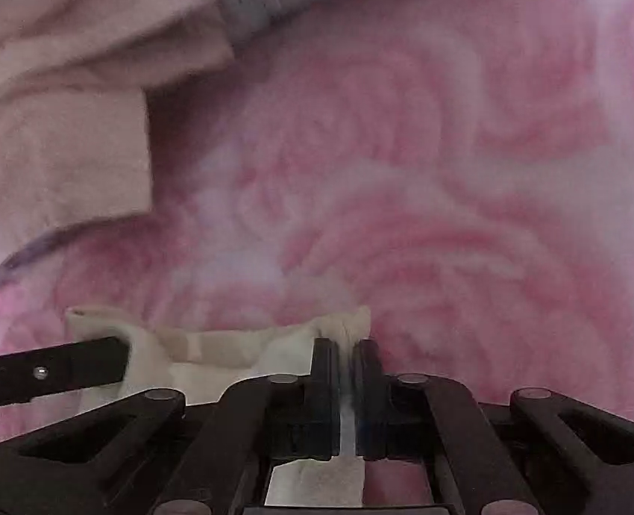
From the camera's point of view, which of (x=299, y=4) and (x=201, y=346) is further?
(x=299, y=4)

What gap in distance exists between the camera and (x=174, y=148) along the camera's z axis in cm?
33.0

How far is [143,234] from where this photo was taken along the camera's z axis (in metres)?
0.30

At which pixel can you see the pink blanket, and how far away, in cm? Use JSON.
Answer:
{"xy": [609, 151], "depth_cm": 16.8}

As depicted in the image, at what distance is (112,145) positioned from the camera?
0.30 metres

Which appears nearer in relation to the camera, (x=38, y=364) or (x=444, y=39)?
(x=38, y=364)

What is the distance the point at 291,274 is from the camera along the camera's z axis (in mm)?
224

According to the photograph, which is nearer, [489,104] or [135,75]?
[489,104]

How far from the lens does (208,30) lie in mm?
327

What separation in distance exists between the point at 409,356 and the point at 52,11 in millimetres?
277

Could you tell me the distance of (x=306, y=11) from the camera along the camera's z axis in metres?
0.33

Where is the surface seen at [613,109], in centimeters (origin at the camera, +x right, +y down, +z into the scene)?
(10.7, -5.2, 17.4)

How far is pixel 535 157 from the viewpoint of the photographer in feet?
0.60

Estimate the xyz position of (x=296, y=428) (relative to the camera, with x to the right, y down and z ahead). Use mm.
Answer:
(-4, 30, 94)

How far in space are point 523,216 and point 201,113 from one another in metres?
0.23

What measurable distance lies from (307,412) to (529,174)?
0.420 feet

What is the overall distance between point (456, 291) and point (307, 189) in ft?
0.30

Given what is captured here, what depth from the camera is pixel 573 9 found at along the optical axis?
0.675 feet
